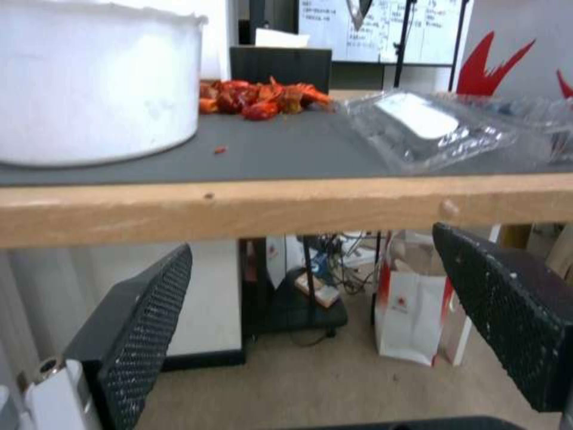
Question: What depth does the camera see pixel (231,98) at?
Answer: 17 in

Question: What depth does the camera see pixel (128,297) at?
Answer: 3 in

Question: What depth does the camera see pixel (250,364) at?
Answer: 43 in

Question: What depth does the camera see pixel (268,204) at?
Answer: 8 in

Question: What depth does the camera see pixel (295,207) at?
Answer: 8 in

